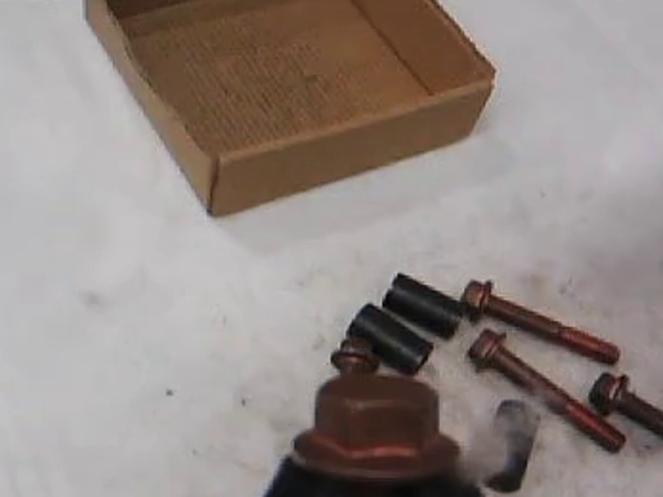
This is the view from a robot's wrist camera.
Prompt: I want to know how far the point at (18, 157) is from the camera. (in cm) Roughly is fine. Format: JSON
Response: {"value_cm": 43}

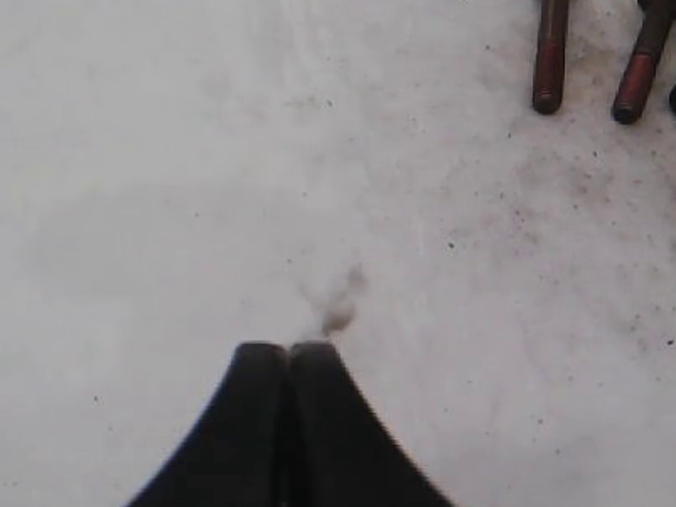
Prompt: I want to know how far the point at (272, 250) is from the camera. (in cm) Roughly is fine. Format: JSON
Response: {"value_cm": 24}

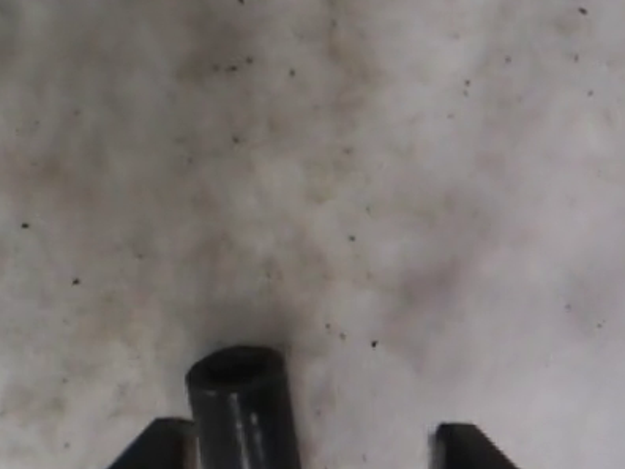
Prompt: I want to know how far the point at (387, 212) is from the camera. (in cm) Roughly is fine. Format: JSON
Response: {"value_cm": 14}

